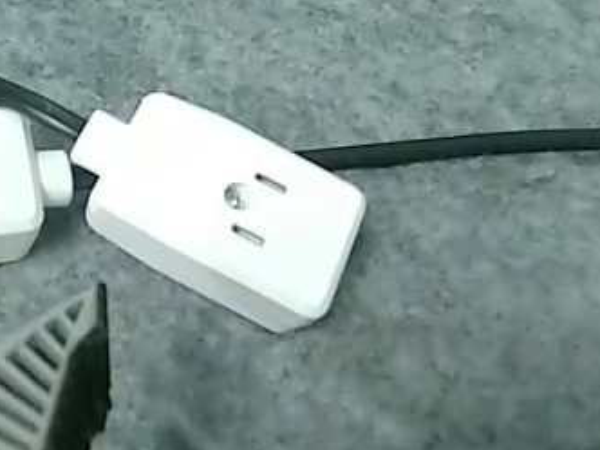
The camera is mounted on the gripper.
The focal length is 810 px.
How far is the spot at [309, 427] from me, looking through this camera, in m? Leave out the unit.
0.150
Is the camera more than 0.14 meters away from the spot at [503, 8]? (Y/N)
Y
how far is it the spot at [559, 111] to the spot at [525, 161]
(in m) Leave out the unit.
0.016
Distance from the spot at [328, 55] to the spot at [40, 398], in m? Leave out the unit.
0.104
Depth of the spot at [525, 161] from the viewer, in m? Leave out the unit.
0.178
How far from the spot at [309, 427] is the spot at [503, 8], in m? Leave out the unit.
0.104
